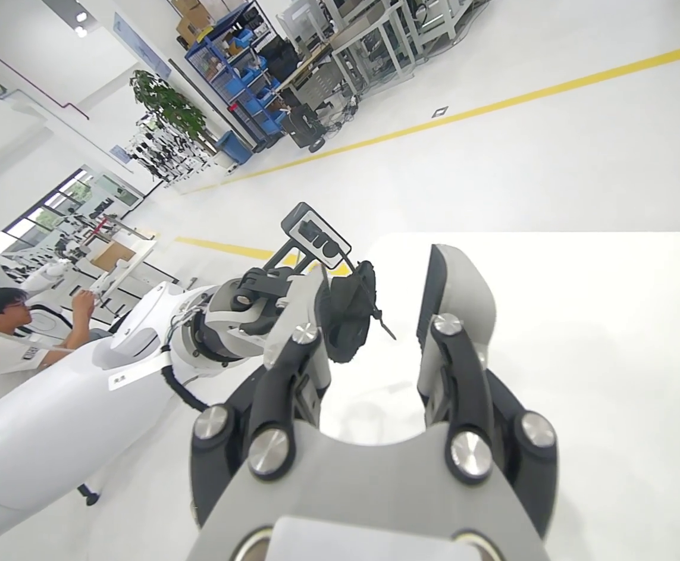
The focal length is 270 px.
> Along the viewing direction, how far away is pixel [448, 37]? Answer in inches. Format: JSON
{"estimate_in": 111.9}
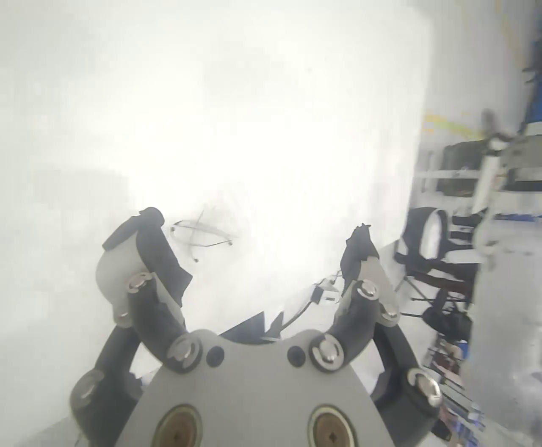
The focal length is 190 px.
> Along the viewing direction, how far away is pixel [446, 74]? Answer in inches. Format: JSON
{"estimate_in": 81.8}
